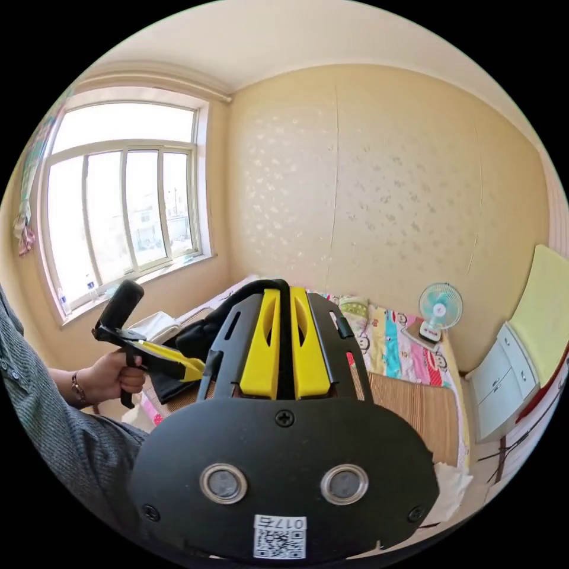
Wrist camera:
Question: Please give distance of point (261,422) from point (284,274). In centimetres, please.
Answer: 209.1 centimetres

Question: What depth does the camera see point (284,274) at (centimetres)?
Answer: 212.0 centimetres

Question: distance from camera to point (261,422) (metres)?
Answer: 0.044 metres

